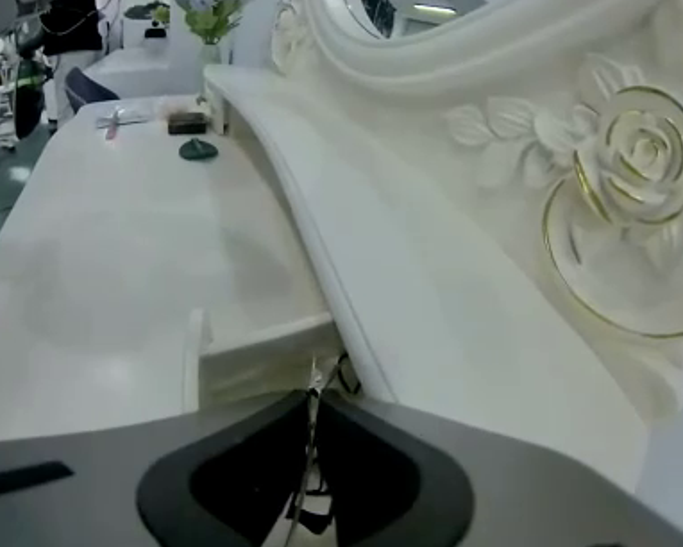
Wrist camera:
Report the depth value at the spot at (299, 168). Roughly is fine. 7 inches.
How far does the spot at (260, 311) lie from the point of view of this shot? Roughly is fine. 8 inches.
What's the camera's distance to the spot at (208, 86)? Roughly is fine. 15 inches.
What's the range from the camera to the spot at (551, 233)? Roughly is fine. 6 inches.
Next: the spot at (213, 265) or the spot at (115, 363), which is closer to the camera? The spot at (115, 363).
Tell me how far into the scene the spot at (501, 369) sits, measured from the camera. Roughly is fine. 5 inches.
